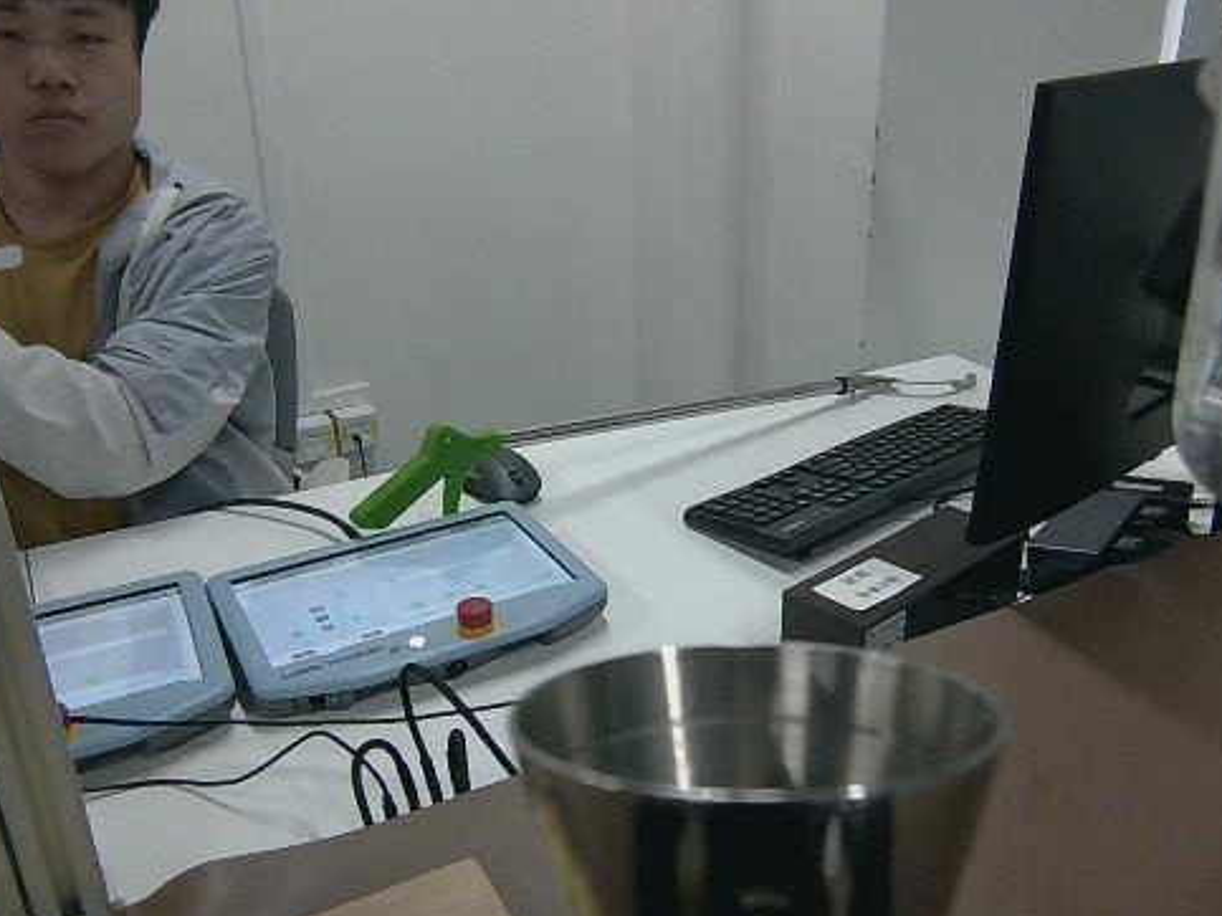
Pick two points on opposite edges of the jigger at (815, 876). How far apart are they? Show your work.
Actual size ~ 3.6 cm
Endpoints: (560, 876), (955, 876)
Size in pixels = 955 - 560 = 395 px
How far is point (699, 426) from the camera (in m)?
1.435
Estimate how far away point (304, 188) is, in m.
2.400
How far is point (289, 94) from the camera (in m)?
2.321
